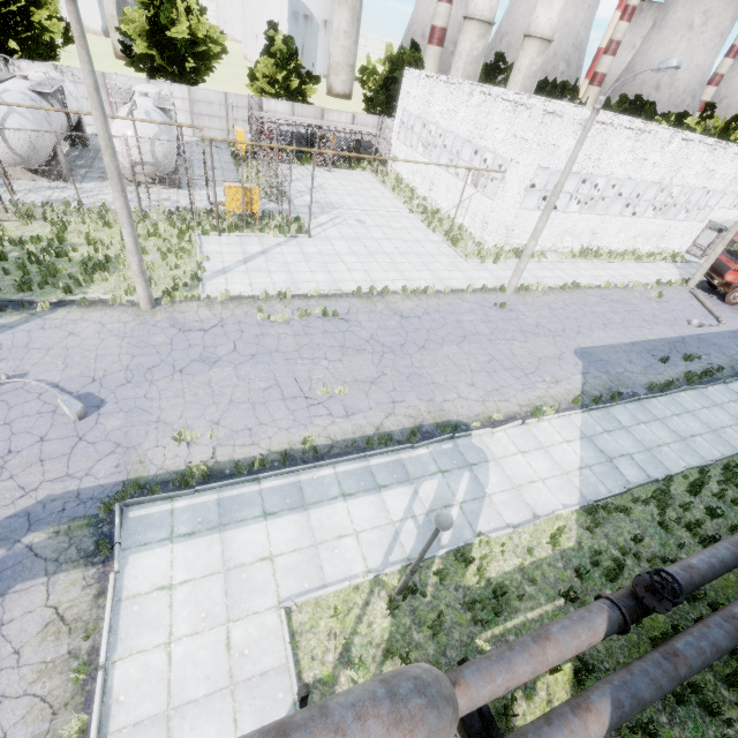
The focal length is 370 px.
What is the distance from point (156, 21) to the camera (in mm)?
30031

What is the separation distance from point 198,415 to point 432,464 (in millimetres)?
7007

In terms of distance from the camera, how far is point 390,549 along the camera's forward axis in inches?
348

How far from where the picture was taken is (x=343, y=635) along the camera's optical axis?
24.3ft

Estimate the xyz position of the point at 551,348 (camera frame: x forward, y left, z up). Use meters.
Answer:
(16.91, -8.37, 0.92)

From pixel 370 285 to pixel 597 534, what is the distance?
44.3ft

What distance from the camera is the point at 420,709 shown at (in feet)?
8.92

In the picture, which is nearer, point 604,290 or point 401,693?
point 401,693

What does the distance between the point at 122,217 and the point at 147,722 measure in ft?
41.7

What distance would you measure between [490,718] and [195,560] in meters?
6.36

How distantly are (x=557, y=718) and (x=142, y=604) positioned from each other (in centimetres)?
768

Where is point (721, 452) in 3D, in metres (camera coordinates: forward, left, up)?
(13.57, -12.96, -3.07)

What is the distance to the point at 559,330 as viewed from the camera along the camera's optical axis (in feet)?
60.2

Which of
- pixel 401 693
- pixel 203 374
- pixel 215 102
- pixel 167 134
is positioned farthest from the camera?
pixel 215 102

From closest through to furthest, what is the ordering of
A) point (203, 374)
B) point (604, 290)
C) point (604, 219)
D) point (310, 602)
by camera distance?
point (310, 602)
point (203, 374)
point (604, 290)
point (604, 219)

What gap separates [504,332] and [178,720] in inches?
648

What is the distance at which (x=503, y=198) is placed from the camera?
2312 centimetres

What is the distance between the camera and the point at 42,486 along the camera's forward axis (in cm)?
853

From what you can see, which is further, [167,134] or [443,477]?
[167,134]

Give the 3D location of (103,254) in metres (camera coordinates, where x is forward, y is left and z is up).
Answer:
(16.05, 11.56, 4.99)

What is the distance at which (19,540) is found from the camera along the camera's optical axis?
301 inches

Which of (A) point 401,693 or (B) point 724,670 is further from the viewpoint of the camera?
(B) point 724,670

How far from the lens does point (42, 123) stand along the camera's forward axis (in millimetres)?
18688
